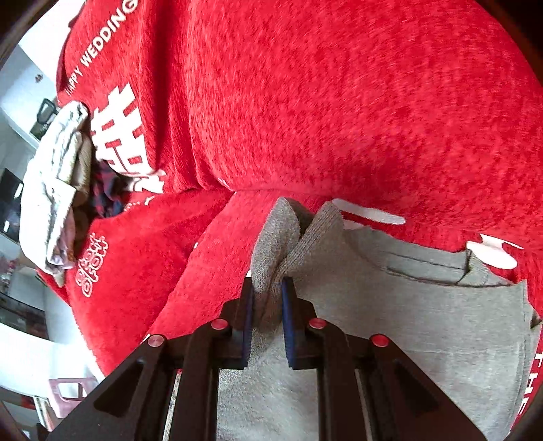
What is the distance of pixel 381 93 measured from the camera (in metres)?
0.103

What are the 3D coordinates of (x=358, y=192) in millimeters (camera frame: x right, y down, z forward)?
(96, -41, 200)

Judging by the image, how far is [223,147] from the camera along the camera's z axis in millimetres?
240

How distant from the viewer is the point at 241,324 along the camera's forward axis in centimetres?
8.1

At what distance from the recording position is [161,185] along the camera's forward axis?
0.411m

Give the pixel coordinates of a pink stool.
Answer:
(68, 390)

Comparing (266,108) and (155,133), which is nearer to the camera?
(266,108)

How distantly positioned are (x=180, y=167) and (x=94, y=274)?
36.2 cm

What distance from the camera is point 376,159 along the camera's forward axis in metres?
0.148

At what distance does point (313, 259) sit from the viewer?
148 millimetres

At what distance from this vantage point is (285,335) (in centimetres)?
8.2

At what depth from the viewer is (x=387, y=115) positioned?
0.372 feet

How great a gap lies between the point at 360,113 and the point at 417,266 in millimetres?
164

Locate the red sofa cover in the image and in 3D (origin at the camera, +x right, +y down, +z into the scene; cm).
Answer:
(339, 102), at (5.4, -9.5, 12.5)

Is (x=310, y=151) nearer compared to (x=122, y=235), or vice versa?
(x=310, y=151)

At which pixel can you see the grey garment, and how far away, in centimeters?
(407,305), 16.3 centimeters

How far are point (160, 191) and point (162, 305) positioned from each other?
24.8 centimetres

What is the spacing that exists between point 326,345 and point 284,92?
0.173 m

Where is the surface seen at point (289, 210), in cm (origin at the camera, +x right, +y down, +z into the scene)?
(1.5, -1.3, 13.2)

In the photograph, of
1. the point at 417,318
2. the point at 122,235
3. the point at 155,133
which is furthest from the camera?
the point at 122,235
